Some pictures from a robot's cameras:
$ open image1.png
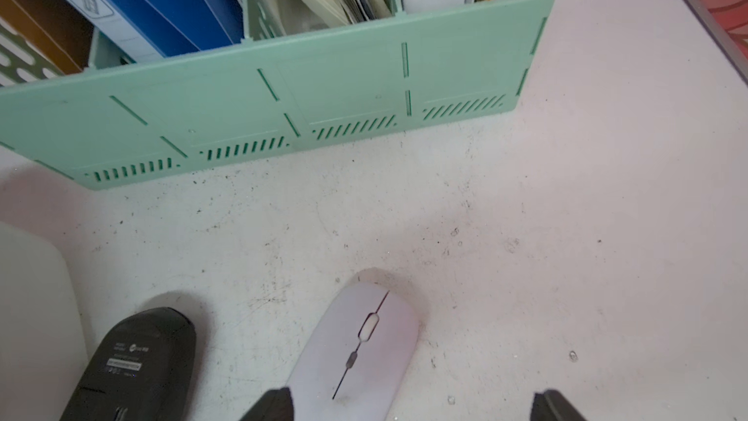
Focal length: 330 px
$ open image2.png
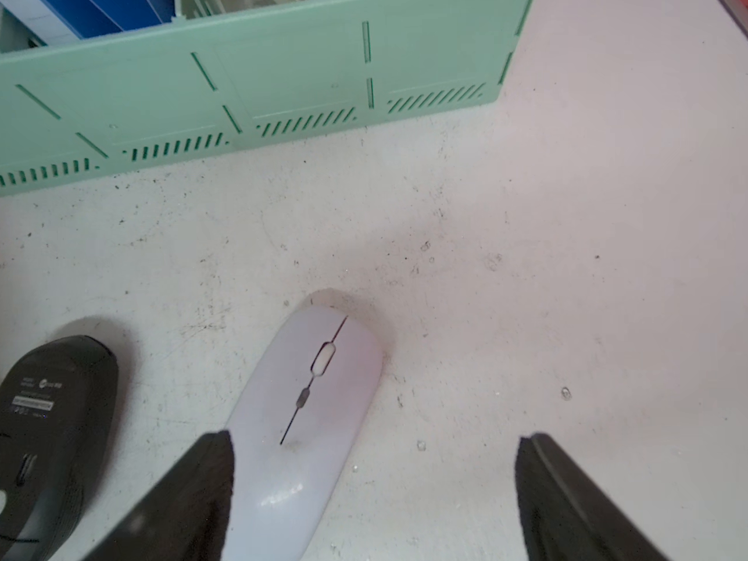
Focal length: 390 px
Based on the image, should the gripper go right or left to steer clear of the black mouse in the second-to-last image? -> right
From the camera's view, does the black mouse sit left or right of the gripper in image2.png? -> left
